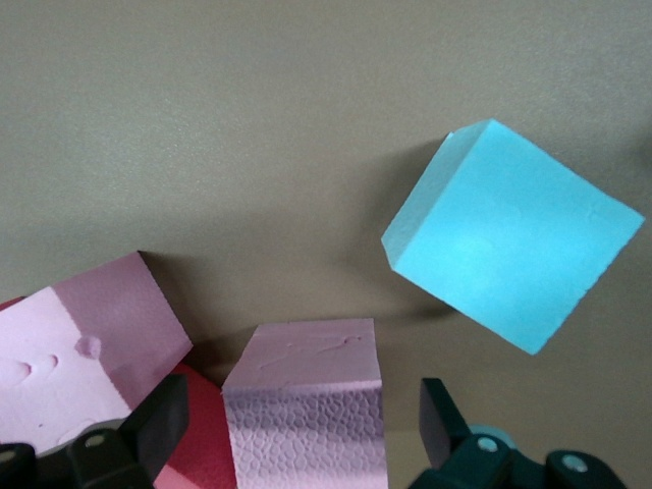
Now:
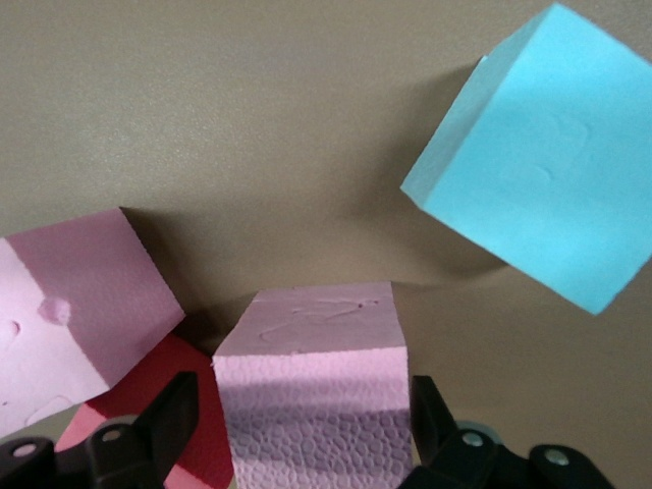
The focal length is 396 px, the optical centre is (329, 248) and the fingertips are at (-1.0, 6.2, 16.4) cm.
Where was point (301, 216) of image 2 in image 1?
[295, 261]
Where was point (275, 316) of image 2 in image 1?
[273, 350]
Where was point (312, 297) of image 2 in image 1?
[304, 333]
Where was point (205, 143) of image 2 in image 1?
[214, 198]
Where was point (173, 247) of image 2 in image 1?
[183, 285]
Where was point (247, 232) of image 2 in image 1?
[248, 274]
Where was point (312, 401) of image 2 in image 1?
[303, 424]
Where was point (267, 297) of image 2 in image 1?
[265, 332]
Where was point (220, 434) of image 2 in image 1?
[225, 451]
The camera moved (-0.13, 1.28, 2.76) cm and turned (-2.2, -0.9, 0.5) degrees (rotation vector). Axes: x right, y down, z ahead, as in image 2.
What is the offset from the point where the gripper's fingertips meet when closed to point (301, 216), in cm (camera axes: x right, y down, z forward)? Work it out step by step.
In image 1: (295, 261)
Lens distortion: small
With the camera's turn undone = (295, 261) rotated by (2.2, 0.9, -0.5) degrees = (301, 246)
Disparity in y = 246 - 216 = 30 px
Pixels from centre = 246 - 248 = -2 px
Depth = (focal length · move down - pixels from centre · move ahead) / disparity = (396 · 1.28 - (-2) · 2.76) / 30 = (506.88 - (-5.52)) / 30 = 512.4 / 30 = 17.1 cm
Right of the camera = (x - centre x) · depth / focal length = (301 - 329) · 17.1 / 396 = -1.2 cm
Down from the camera = (y - centre y) · depth / focal length = (216 - 248) · 17.1 / 396 = -1.4 cm
Offset = (right, down, depth) - fingertips = (-1.2, -1.4, 17.1) - (-1.0, 6.2, 16.4) = (-0.2, -7.6, 0.7) cm
If I closed now, would that point be between the fingertips? no
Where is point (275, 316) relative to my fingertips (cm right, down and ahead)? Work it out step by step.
In image 1: (273, 350)
Lens distortion: small
With the camera's turn undone = (273, 350) rotated by (2.2, 0.9, -0.5) degrees = (281, 334)
Disparity in y = 334 - 316 = 18 px
Pixels from centre = 334 - 248 = 86 px
Depth = (focal length · move down - pixels from centre · move ahead) / disparity = (396 · 1.28 - 86 · 2.76) / 18 = (506.88 - 237.36) / 18 = 269.52 / 18 = 15.0 cm
Right of the camera = (x - centre x) · depth / focal length = (275 - 329) · 15.0 / 396 = -2.0 cm
Down from the camera = (y - centre y) · depth / focal length = (316 - 248) · 15.0 / 396 = 2.6 cm
Offset = (right, down, depth) - fingertips = (-2.0, 2.6, 15.0) - (-1.0, 6.2, 16.4) = (-1.0, -3.6, -1.4) cm
If I closed now, would that point be between the fingertips? no
